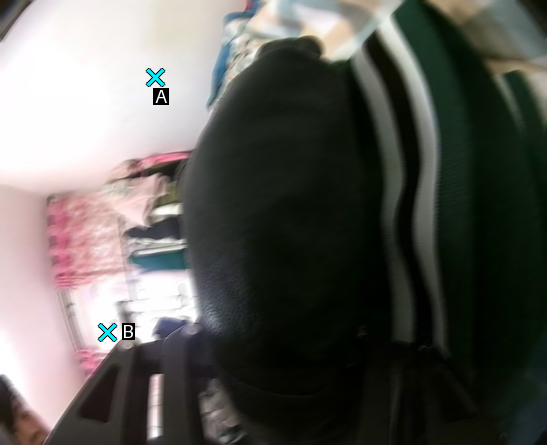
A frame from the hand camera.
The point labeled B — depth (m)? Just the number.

1.91

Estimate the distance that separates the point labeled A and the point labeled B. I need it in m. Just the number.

2.74

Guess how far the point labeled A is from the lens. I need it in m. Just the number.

0.75

